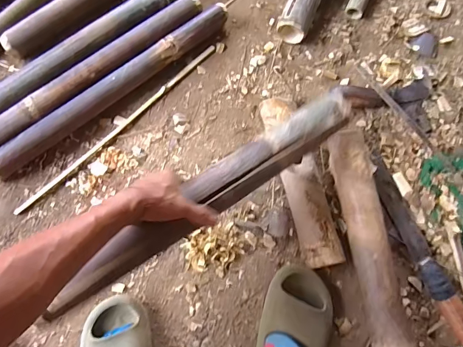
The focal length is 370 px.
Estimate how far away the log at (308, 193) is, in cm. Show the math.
Endpoints: (276, 98), (326, 267)
Actual size ≈ 32.8 cm
Size in the image = √((326 - 276)² + (267 - 98)²) = 176 px
Depth = focal length · actual size / size in the image = 370 · 32.8 / 176 = 69.0 cm
